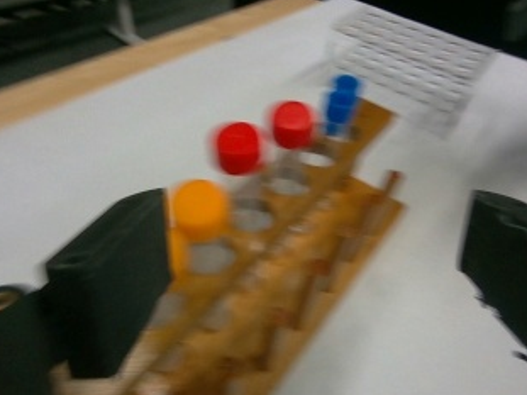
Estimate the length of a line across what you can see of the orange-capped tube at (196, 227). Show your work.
True span: about 1.7 cm
Opposite edges: (178, 229), (227, 224)
Apparent span = sqrt((227 - 178)^2 + (229 - 224)^2) = 49 px
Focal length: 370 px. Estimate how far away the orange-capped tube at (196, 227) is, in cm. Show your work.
Depth = focal length * true span / apparent span = 370 * 1.7 / 49 = 12.8 cm
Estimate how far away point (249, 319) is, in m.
0.215
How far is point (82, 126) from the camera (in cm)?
34.4
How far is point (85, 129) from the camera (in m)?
0.340
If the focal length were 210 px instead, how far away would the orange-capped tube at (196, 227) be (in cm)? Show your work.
Depth = focal length * true span / apparent span = 210 * 1.7 / 49 = 7.3 cm
